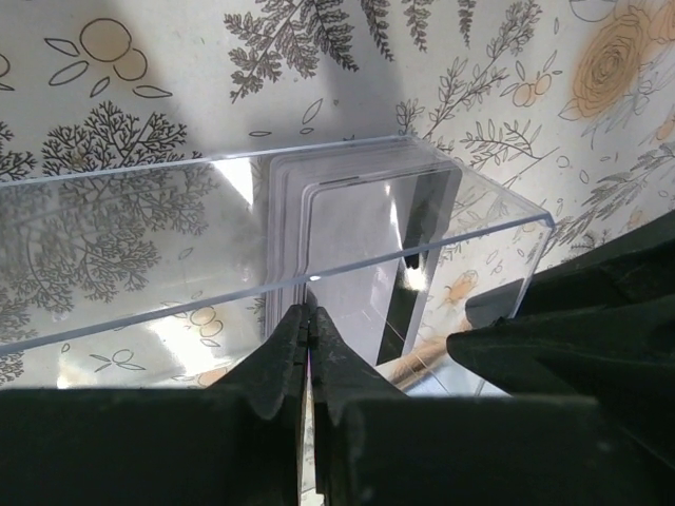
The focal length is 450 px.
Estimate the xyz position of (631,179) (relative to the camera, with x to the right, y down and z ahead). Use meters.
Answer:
(0.164, -0.041, 0.261)

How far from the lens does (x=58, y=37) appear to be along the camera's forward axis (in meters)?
0.100

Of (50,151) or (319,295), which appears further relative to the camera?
(319,295)

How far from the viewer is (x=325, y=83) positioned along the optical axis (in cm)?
13.9

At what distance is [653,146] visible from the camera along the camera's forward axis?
25.2cm

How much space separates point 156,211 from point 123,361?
62mm

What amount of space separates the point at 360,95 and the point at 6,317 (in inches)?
5.07

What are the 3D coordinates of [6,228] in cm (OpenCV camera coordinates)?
(-8.9, -0.7, 11.7)

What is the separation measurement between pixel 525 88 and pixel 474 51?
35mm

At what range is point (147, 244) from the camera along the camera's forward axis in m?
0.139

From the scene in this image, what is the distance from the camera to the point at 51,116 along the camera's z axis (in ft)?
0.354

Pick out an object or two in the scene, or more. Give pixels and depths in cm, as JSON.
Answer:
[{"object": "box", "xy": [76, 286], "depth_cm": 13.5}, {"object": "credit cards", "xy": [361, 227], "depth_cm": 13.9}]

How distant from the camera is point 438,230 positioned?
149mm

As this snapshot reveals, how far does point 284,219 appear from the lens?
0.477ft

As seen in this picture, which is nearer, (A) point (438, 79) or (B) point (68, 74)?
(B) point (68, 74)

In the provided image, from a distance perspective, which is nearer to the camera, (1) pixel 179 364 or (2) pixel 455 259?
(1) pixel 179 364

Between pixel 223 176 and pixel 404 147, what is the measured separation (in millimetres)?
64

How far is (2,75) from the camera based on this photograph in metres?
0.099
